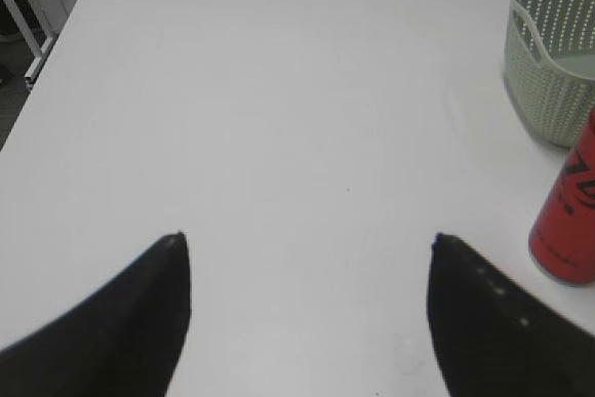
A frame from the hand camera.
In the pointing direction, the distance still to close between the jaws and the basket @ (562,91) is 11.4 inches.
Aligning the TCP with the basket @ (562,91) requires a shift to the right.
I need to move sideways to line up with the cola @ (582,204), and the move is 6.6 inches right.
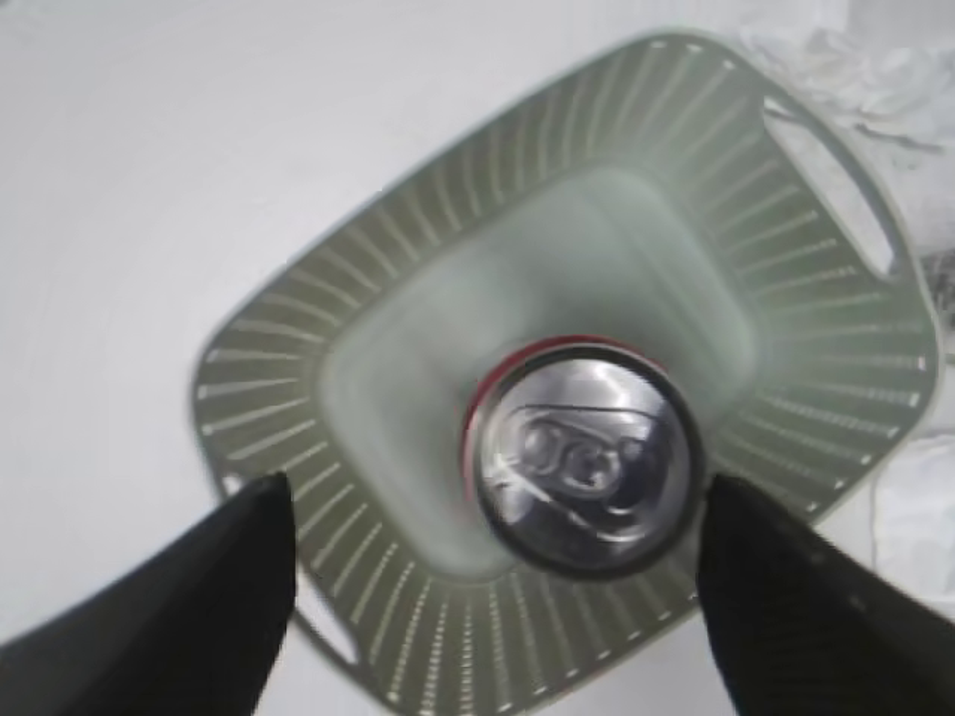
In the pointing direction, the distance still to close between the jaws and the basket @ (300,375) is 6.5 inches.
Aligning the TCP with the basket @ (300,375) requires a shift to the left.
